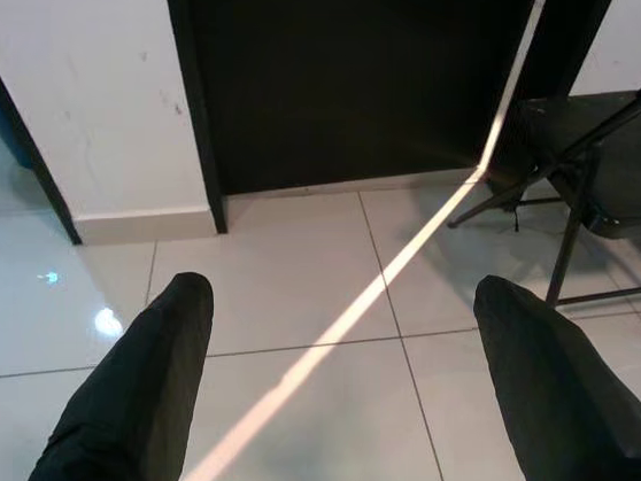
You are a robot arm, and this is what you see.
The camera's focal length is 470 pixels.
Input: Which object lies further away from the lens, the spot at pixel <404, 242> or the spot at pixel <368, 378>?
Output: The more distant is the spot at pixel <404, 242>.
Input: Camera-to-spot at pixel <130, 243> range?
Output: 1162 millimetres or so.
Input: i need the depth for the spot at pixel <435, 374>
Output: 952 millimetres.
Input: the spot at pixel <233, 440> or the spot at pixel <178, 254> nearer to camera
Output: It's the spot at pixel <233, 440>.
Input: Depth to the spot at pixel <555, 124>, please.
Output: That's 907 millimetres.
